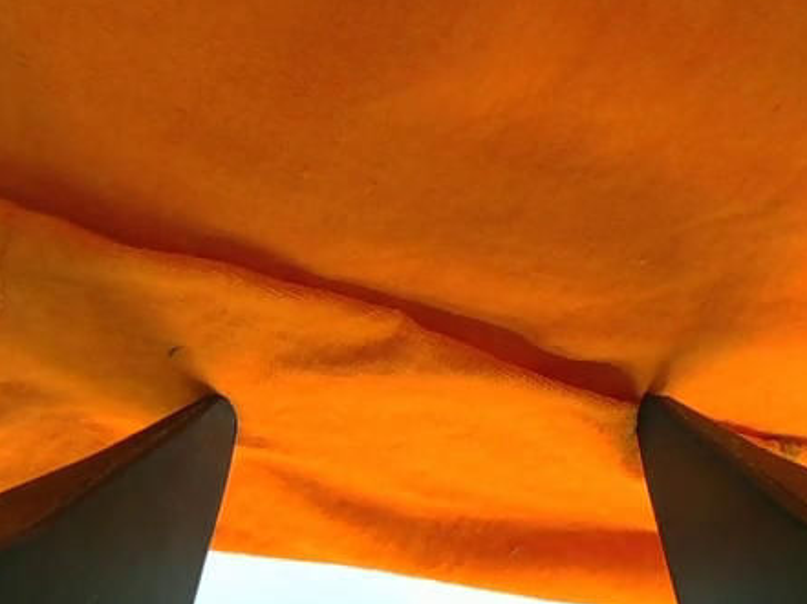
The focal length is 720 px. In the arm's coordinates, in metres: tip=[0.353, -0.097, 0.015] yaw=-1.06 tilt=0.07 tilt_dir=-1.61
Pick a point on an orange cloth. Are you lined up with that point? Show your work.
Orange cloth: pixel (429, 169)
Going straight down, the gripper lands at: (423, 416)
Gap right in the image ≈ 0.002 m
Gap up in the image ≈ 0.062 m
Image right, in the arm's axes = (cos(yaw), sin(yaw)) = (cos(-1.06), sin(-1.06)) = (0.489, -0.872)
Image up, in the arm's axes = (-sin(yaw), cos(yaw)) = (0.872, 0.489)
Move = gap right × image right + gap up × image up = 0.002 × (0.489, -0.872) + 0.062 × (0.872, 0.489) = (0.055, 0.029) m
Goal = tip + move = (0.353, -0.097) + (0.055, 0.029) = (0.408, -0.068) m
Length of the move = √(0.055² + 0.029²) = 0.062 m
Lined up (within 0.02 m)? 0.062 ≥ 0.02, so no
